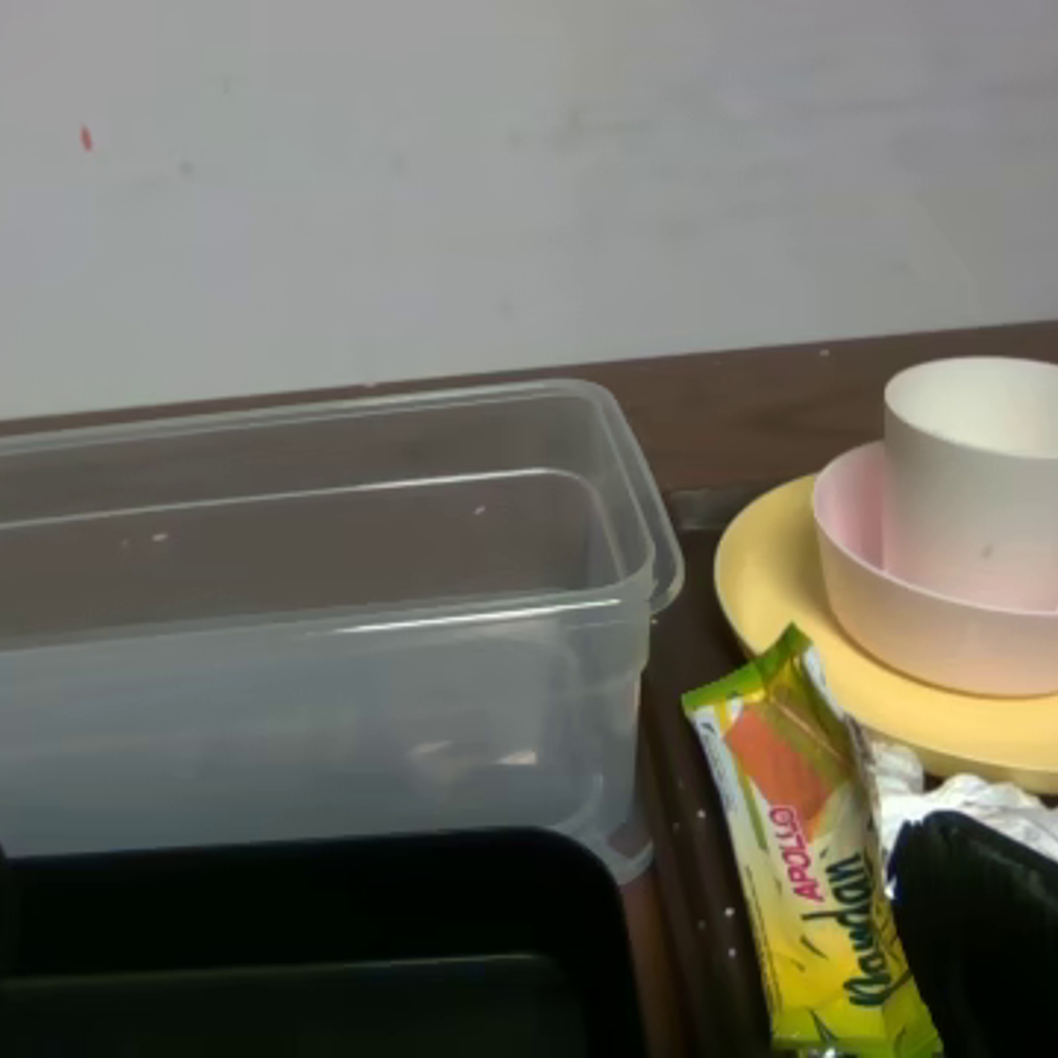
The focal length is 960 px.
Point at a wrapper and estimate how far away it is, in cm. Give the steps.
Position in the image: (809, 853)
Edges: (740, 876), (879, 839)
Span in pixels = √((879 − 740)² + (876 − 839)²) = 144 px
Actual span ≈ 3.9 cm
Depth = focal length × actual span / span in pixels = 960 × 3.9 / 144 = 26.0 cm
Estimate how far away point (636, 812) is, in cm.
28.7
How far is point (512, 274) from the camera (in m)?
0.567
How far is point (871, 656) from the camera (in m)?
0.337
